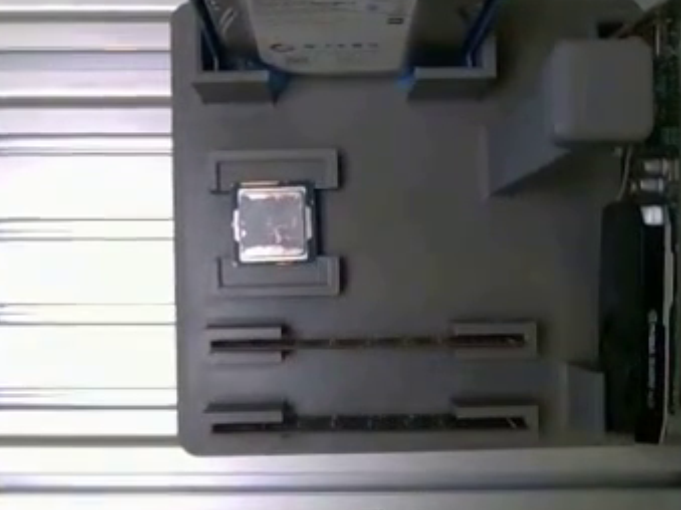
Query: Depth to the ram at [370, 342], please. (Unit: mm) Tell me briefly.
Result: Roughly 355 mm.
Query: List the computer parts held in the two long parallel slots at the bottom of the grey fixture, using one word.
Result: RAM
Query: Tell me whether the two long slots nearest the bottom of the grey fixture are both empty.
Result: No, both are filled.
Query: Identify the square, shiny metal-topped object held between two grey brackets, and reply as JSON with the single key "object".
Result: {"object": "CPU"}
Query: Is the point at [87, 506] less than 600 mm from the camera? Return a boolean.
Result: True
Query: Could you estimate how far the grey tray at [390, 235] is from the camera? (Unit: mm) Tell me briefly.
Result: Somewhere near 361 mm.
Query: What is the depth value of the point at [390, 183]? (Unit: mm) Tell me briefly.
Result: Depth: 362 mm.
